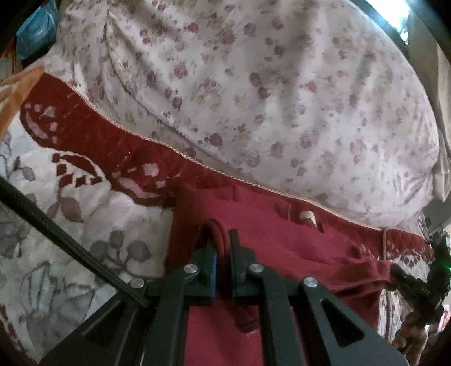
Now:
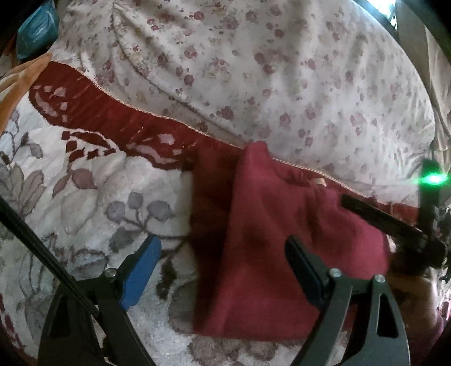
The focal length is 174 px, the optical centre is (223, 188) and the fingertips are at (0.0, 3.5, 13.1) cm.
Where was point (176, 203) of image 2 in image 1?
[155, 243]
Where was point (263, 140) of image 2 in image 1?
[252, 169]
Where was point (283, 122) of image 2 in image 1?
[275, 151]
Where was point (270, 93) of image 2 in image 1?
[262, 120]
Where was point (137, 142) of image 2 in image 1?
[122, 172]
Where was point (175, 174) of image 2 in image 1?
[156, 211]
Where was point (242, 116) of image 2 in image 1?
[231, 144]
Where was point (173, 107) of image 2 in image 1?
[161, 131]
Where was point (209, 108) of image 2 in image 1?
[197, 135]
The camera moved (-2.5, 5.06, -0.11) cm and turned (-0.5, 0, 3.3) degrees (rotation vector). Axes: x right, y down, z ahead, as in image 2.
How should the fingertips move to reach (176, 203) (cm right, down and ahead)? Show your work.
Same point in image 1: (155, 243)
Lens distortion: too large to triangulate
Depth ≈ 18.3 cm
Right of the camera = (x - centre x) × depth / focal length = (176 - 223) × 18.3 / 174 = -4.9 cm
Down from the camera = (y - centre y) × depth / focal length = (203 - 188) × 18.3 / 174 = 1.6 cm
Offset = (right, down, depth) - fingertips = (-4.9, 1.6, 18.3) - (0.0, 3.5, 13.1) = (-4.9, -1.9, 5.2) cm
Between the fingers? no
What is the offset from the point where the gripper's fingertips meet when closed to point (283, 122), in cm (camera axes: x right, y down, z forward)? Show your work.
Same point in image 1: (275, 151)
Lens distortion: too large to triangulate
Depth ≈ 29.8 cm
Right of the camera ≈ 11.4 cm
Down from the camera ≈ -12.5 cm
Offset = (right, down, depth) - fingertips = (11.4, -12.5, 29.8) - (0.0, 3.5, 13.1) = (11.4, -16.0, 16.7) cm
Between the fingers? no
